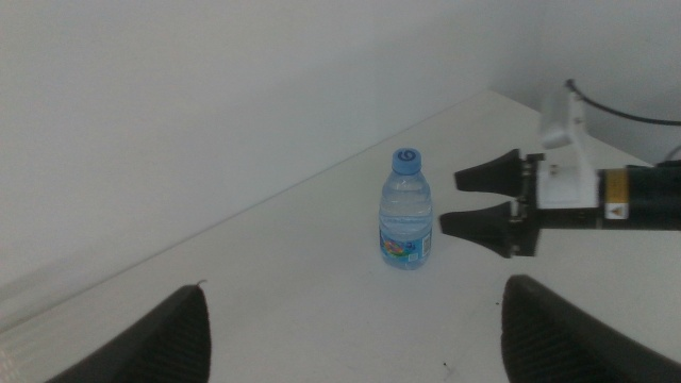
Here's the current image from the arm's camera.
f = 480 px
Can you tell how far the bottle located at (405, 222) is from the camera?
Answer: Roughly 53.5 cm.
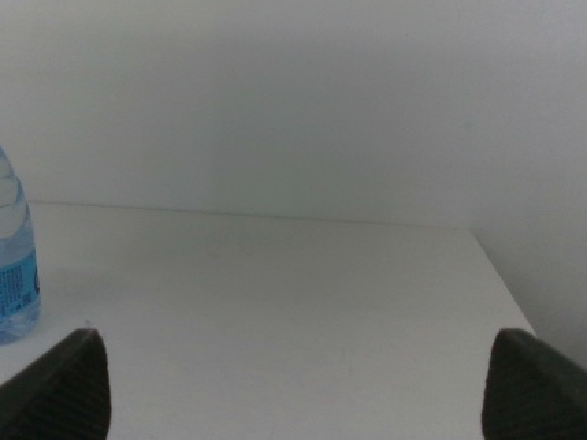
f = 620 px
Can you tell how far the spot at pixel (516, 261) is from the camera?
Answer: Roughly 68.8 cm.
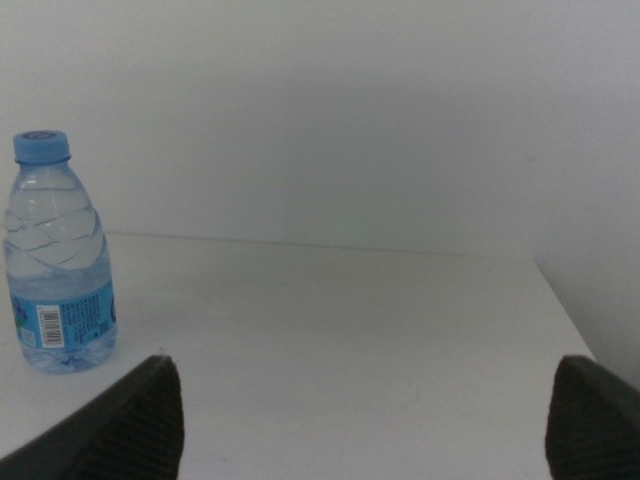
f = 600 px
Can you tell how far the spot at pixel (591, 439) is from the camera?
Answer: Roughly 10.1 cm.
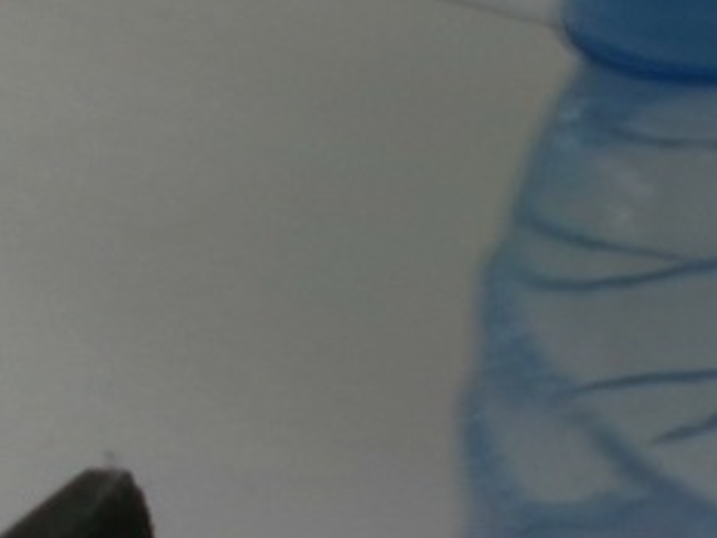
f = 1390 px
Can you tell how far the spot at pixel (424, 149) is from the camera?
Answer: Roughly 40.0 cm.
